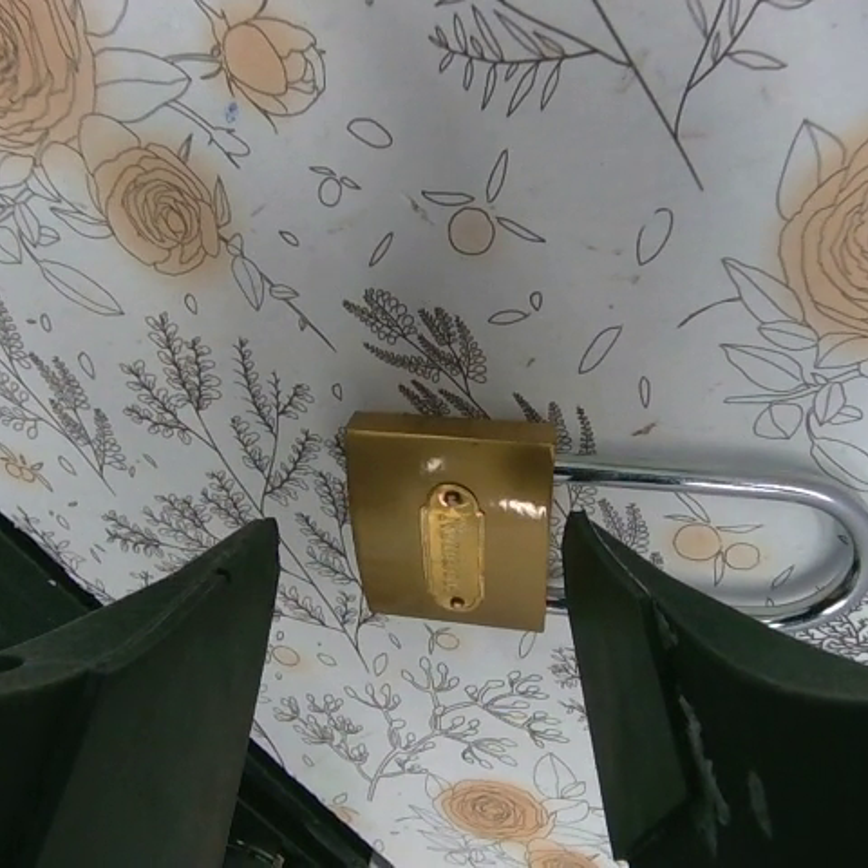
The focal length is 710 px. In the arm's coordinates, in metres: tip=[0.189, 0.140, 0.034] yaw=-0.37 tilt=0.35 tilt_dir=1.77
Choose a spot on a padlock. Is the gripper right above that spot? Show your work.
Padlock: at (449, 496)
Spot straight below the gripper: (428, 510)
Offset right in the picture ≈ 0.005 m
Offset up in the picture ≈ 0.005 m
Picture right, in the arm's axes = (cos(yaw), sin(yaw)) = (cos(-0.37), sin(-0.37)) = (0.932, -0.362)
Picture up, in the arm's axes = (-sin(yaw), cos(yaw)) = (0.362, 0.932)
Move = offset right * picture right + offset up * picture up = 0.005 * (0.932, -0.362) + 0.005 * (0.362, 0.932) = (0.006, 0.003) m
Goal = tip + move = (0.189, 0.140) + (0.006, 0.003) = (0.195, 0.143) m
Length of the move = sqrt(0.006^2 + 0.003^2) = 0.007 m
Lined up (within 0.02 m)? 0.007 < 0.02, so yes
